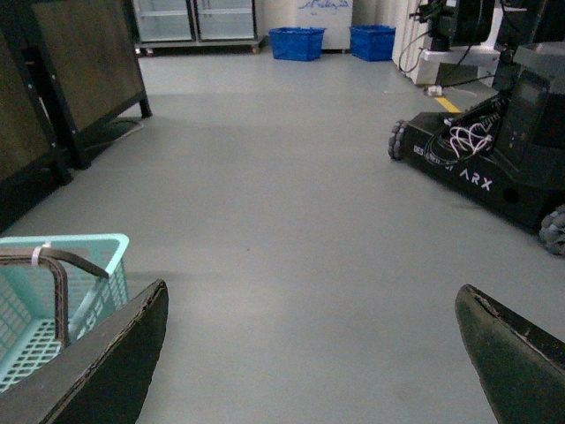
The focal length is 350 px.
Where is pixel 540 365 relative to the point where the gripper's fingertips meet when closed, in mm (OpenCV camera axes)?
(44, 8, -30)

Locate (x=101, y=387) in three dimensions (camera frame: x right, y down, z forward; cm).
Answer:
(-3.6, 3.4, 6.8)

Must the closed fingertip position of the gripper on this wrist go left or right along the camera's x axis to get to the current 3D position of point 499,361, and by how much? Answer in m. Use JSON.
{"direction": "right", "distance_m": 0.043}

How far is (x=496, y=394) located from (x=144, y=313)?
0.086 m

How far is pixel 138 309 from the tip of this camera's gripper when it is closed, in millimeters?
46

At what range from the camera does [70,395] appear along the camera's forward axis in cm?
6.1

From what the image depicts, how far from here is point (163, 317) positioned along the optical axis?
96 millimetres

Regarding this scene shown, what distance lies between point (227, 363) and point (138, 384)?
65.5 cm

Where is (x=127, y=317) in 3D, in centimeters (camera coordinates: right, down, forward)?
(-3.5, 2.3, 7.9)

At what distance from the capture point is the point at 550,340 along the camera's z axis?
0.074 meters

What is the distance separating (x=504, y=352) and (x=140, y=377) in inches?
3.36

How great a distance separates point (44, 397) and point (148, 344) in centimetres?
2.7

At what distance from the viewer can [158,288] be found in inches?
3.63

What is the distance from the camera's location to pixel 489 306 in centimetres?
8.6

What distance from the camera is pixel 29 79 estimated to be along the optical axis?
1.178 m

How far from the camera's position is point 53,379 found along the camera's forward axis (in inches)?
2.53

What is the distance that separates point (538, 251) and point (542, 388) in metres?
1.059

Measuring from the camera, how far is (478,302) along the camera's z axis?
8.9 cm

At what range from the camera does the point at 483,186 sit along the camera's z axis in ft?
3.520

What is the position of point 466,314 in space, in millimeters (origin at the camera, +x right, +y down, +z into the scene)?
(50, 26, 94)
